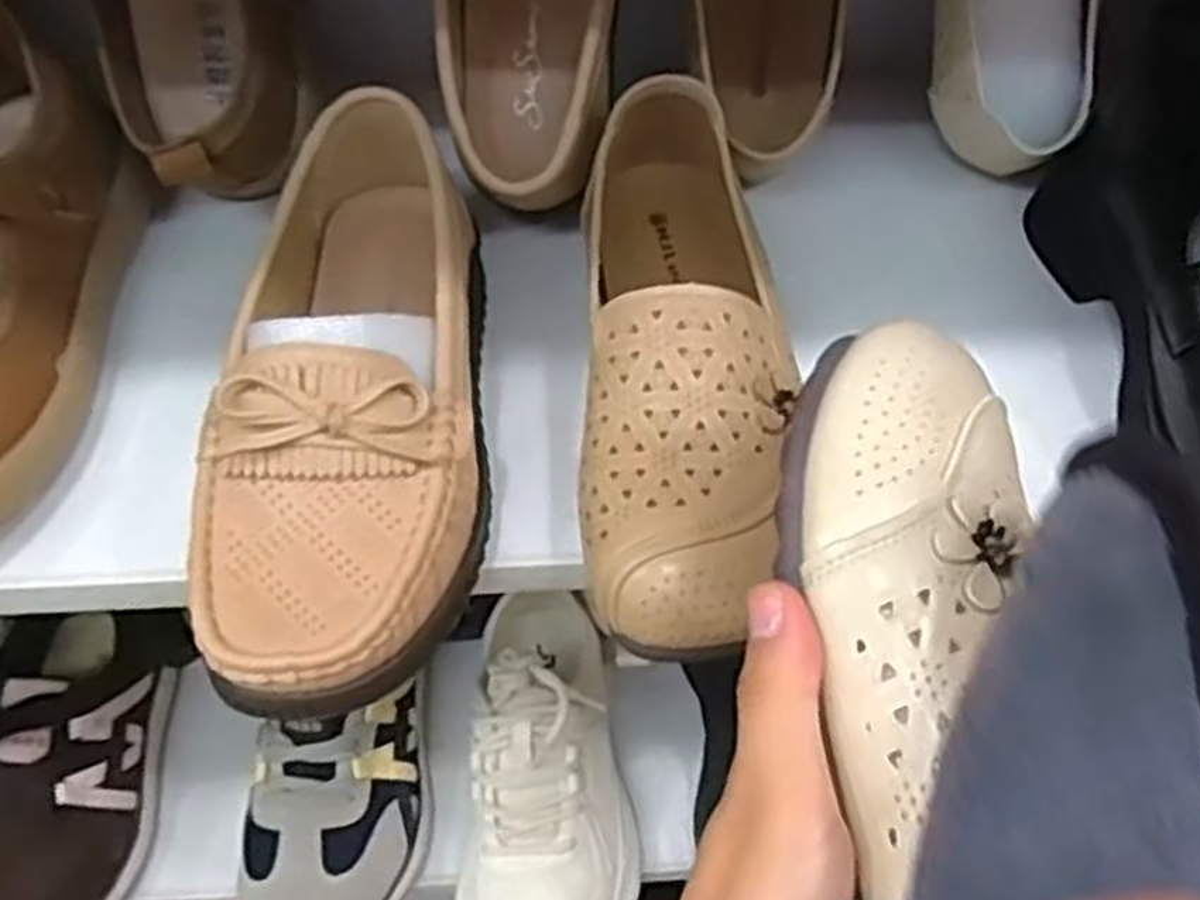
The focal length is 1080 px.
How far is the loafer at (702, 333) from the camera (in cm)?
38.2
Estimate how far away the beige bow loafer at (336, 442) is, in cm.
37.3
